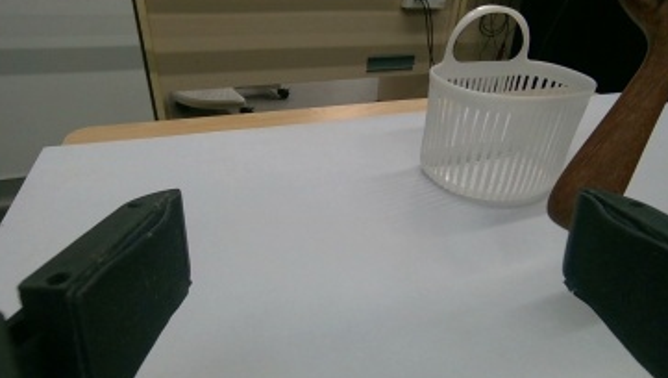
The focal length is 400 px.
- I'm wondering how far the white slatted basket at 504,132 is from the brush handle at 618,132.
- 9.9 cm
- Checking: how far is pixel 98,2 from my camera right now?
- 113.3 cm
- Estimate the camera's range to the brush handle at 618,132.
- 20.1 cm
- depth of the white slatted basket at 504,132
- 29.8 cm
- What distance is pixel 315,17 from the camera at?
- 140.3 cm
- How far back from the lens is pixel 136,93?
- 129.5 cm
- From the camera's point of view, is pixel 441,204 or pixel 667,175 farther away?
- pixel 667,175
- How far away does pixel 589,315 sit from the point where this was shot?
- 23.6 cm
